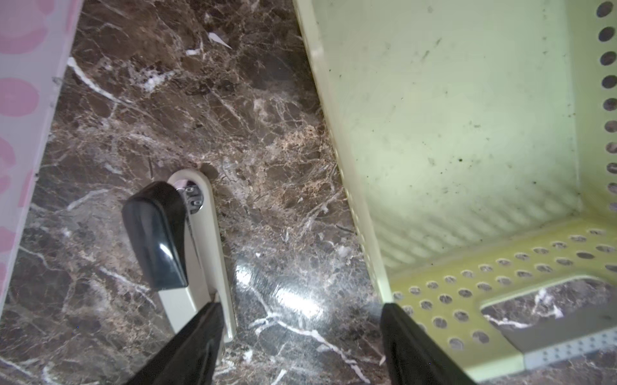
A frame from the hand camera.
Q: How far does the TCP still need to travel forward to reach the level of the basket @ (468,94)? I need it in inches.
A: About 4.9in
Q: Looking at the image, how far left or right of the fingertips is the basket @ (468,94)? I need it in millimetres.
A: 134mm to the right
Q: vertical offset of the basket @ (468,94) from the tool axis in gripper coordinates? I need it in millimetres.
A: 76mm up
